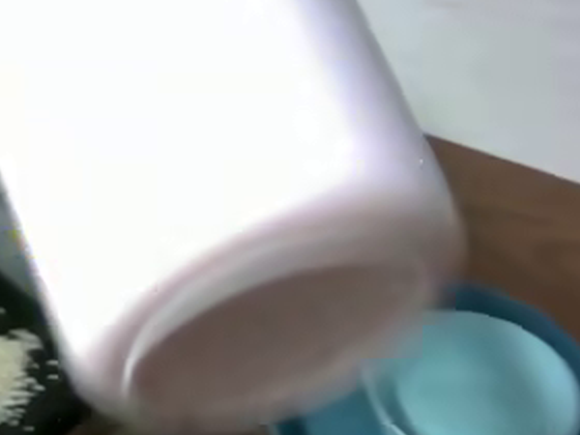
Query: Of the spot at pixel x=7, y=320 and the spot at pixel x=278, y=226, which sits deeper in the scene?
Result: the spot at pixel x=7, y=320
Query: What's the camera's distance to the spot at pixel x=15, y=317?
Result: 55.1 cm
Query: the spot at pixel x=309, y=228 or the spot at pixel x=458, y=402 nearer to camera
Result: the spot at pixel x=309, y=228
Query: From the camera, how far is the spot at pixel x=427, y=404?
Result: 46.9 cm
Query: Calculate the distance from the spot at pixel x=458, y=402 to the spot at pixel x=15, y=317.
Result: 35.9 cm
Query: Is the spot at pixel x=164, y=305 nearer than 20 cm to the camera or not? Reply YES or NO.
Result: YES
